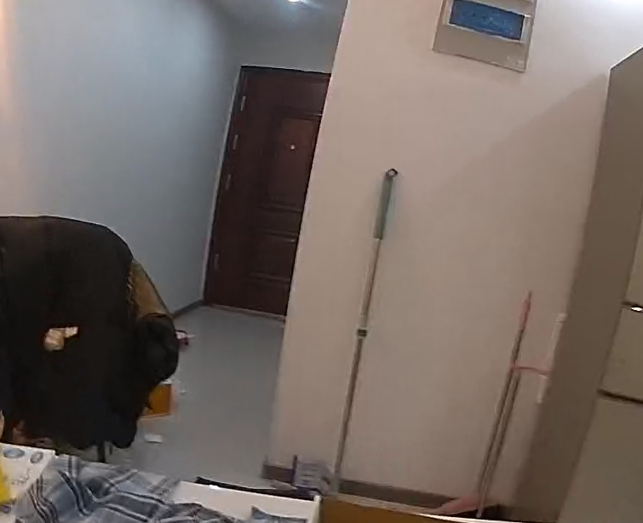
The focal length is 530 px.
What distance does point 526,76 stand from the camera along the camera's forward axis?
5.381ft

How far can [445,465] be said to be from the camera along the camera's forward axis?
1.75 metres

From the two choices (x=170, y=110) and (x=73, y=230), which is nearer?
(x=73, y=230)

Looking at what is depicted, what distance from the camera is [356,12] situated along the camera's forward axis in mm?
1712

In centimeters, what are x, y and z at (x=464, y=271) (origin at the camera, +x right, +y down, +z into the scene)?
(47.3, 2.3, 170.6)

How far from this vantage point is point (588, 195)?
163.1cm

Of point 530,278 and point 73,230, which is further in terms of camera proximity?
point 530,278

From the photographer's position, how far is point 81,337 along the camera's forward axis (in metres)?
1.36

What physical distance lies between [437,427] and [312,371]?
19.10 inches

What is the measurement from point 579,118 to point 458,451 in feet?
4.16

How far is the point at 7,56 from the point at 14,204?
0.63 metres

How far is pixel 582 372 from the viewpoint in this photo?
4.506ft

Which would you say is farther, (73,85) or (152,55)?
(152,55)

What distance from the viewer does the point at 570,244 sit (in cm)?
164.8

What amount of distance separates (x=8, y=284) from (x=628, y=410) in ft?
5.72

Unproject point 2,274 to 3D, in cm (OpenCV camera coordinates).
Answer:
(-89.7, -1.5, 128.6)

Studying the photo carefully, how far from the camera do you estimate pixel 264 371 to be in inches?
120.68

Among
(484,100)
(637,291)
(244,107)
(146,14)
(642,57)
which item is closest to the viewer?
(637,291)

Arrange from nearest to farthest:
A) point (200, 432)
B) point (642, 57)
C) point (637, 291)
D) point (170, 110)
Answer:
point (637, 291), point (642, 57), point (200, 432), point (170, 110)

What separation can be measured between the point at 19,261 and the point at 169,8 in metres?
2.28

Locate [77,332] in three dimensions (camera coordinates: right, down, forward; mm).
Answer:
(-688, 167, 1358)

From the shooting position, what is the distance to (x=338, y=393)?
70.38 inches

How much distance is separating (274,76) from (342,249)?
3108 mm
